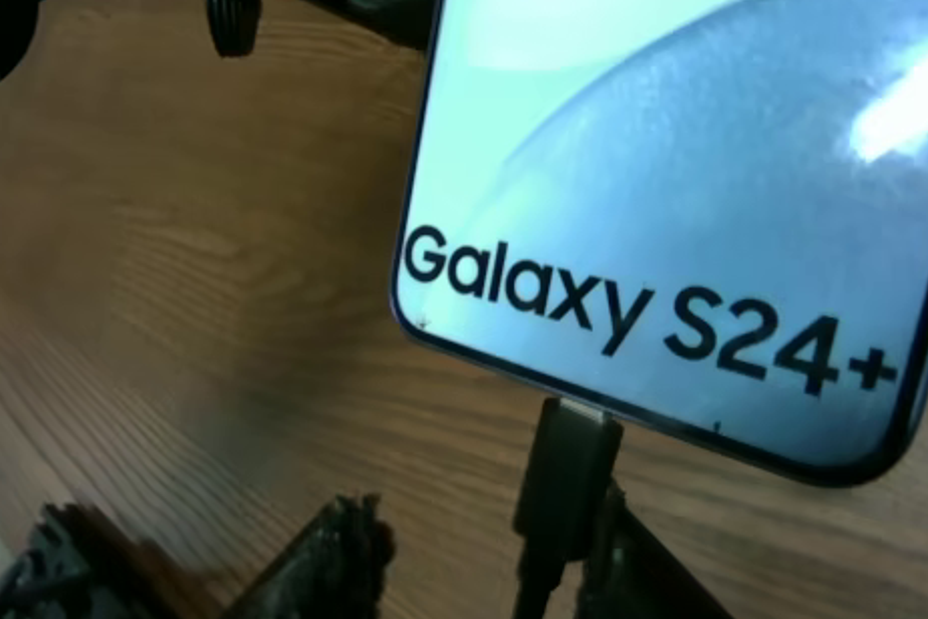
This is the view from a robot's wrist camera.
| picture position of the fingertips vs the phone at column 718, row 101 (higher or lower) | lower |
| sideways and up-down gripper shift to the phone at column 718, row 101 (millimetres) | 27 right, then 60 up |
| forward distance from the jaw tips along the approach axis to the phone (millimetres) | 9 |
